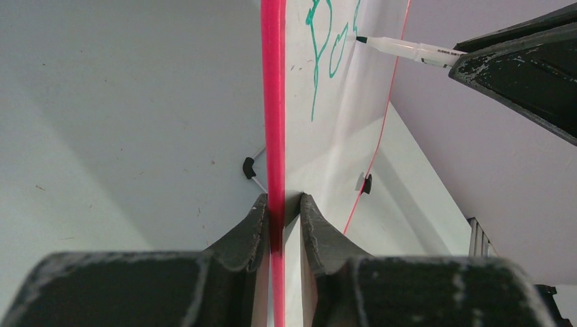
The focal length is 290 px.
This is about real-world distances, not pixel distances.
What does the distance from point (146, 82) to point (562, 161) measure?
838 mm

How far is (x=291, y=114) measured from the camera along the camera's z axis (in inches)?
4.31

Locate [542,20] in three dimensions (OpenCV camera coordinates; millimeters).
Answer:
(129, -73, 148)

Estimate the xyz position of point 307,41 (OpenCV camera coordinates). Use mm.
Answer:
(6, -44, 106)

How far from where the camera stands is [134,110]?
0.281 m

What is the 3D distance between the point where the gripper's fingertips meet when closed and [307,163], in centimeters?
2.2

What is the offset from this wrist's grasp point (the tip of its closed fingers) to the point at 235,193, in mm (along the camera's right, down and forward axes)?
(-58, 13, 169)

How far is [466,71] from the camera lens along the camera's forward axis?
0.532ft

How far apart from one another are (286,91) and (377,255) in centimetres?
39.1

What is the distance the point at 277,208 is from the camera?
0.398ft

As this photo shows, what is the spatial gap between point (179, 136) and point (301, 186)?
0.203m

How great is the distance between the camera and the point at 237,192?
0.320 m

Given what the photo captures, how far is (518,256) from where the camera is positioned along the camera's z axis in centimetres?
77.6

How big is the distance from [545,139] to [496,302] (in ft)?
2.721

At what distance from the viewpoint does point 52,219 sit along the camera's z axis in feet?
0.674

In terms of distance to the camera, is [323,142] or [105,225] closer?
[323,142]

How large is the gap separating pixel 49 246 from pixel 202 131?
170 mm

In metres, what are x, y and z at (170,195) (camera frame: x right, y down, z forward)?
(-0.110, 0.029, 0.268)

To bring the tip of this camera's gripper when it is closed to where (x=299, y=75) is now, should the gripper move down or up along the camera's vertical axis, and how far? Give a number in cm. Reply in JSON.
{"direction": "up", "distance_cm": 5.1}

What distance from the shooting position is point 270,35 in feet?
0.279

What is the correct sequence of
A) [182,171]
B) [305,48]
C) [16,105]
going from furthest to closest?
[182,171] → [16,105] → [305,48]

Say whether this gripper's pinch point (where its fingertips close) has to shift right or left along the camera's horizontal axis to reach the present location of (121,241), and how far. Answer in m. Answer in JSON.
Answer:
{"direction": "left", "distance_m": 0.130}

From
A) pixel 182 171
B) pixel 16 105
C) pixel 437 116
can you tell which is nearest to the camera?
pixel 16 105

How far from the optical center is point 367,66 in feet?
0.695

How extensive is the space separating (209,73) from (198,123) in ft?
0.273

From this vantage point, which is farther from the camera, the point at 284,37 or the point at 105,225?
the point at 105,225
